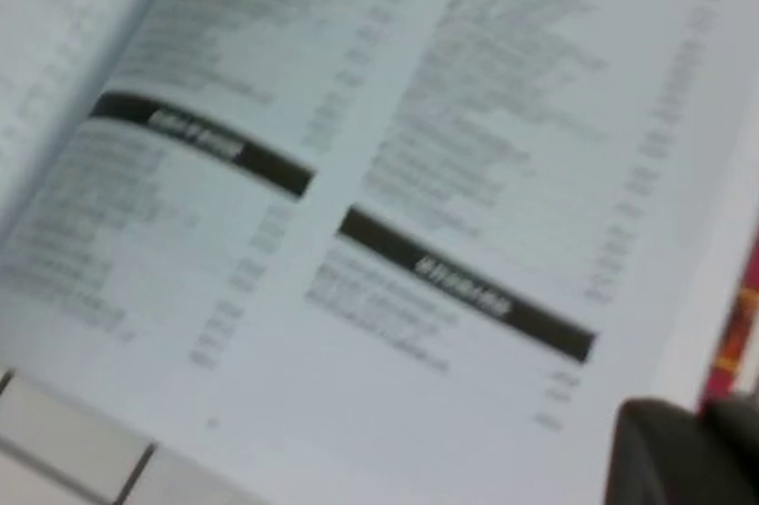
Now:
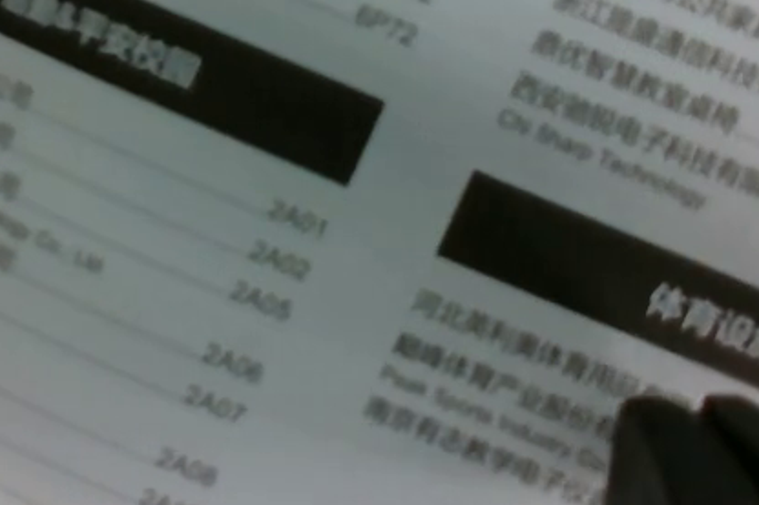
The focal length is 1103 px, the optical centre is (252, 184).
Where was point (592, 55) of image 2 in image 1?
[394, 167]
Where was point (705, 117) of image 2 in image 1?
[437, 196]
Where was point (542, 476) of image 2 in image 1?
[377, 331]
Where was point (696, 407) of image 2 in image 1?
[435, 309]
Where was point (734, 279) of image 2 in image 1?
[450, 259]
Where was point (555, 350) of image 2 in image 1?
[382, 279]
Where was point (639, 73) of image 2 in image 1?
[413, 176]
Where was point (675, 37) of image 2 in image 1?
[427, 163]
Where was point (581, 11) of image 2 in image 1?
[390, 150]
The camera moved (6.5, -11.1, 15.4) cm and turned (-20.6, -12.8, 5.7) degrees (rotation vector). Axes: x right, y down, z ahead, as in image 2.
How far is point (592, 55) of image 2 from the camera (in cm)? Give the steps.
Match in image 1: (394, 167)
Lens distortion: small
Without the rotation = (394, 167) rotated by (20.6, 12.8, -5.7) degrees = (657, -295)
Shift in y = -295 - 55 = -350 px
Pixels from centre = -295 - 184 = -479 px
Depth = (focal length * move down - pixels from centre * move ahead) / shift = (1103 * (-11.1) - (-479) * 15.4) / (-350) = (-12243.3 - (-7376.6)) / (-350) = -4866.7 / (-350) = 13.9 cm
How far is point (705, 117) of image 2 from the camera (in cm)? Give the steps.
Match in image 1: (437, 196)
Lens distortion: small
Without the rotation = (437, 196) rotated by (20.6, 12.8, -5.7) degrees = (709, -267)
Shift in y = -267 - 117 = -384 px
Pixels from centre = -267 - 184 = -451 px
Depth = (focal length * move down - pixels from centre * move ahead) / shift = (1103 * (-11.1) - (-451) * 15.4) / (-384) = (-12243.3 - (-6945.4)) / (-384) = -5297.9 / (-384) = 13.8 cm
